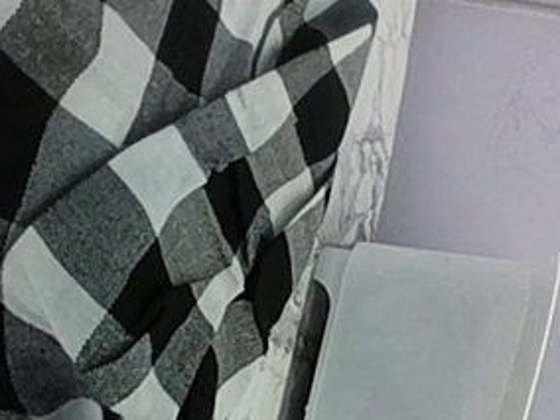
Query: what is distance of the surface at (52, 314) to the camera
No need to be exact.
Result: Approximately 192 mm.
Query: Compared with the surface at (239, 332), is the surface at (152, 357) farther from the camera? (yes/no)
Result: No
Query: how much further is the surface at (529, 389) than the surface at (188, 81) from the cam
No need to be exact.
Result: The surface at (529, 389) is farther by 118 mm.
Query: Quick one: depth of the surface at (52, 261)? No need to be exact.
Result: Roughly 196 mm.
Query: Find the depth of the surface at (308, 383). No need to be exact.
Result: I'd say 511 mm.
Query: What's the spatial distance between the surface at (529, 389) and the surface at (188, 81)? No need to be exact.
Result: It comes to 279 mm.
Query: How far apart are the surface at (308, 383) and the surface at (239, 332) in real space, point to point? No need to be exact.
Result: It's about 216 mm.
